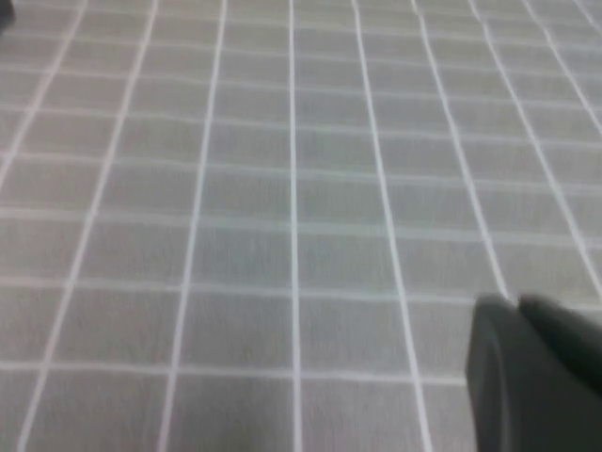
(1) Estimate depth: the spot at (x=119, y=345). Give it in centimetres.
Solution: 22cm
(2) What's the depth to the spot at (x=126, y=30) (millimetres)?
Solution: 381mm
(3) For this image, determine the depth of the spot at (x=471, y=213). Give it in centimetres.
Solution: 29cm
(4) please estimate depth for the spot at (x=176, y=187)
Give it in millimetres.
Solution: 286mm
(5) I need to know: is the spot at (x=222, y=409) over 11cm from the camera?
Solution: Yep
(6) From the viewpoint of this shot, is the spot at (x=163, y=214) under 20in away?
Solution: Yep
